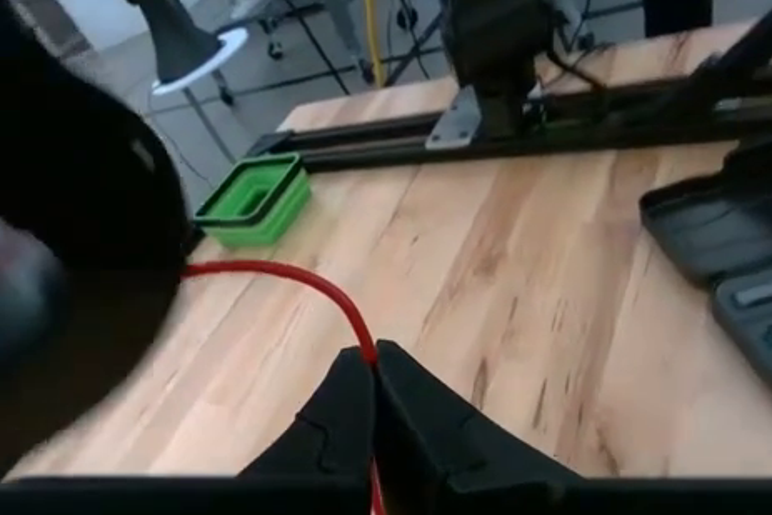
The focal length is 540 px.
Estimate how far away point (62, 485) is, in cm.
3.5
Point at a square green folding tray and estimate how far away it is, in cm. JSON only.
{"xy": [255, 220], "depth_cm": 59.9}
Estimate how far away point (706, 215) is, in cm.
36.7
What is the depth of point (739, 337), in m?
0.298
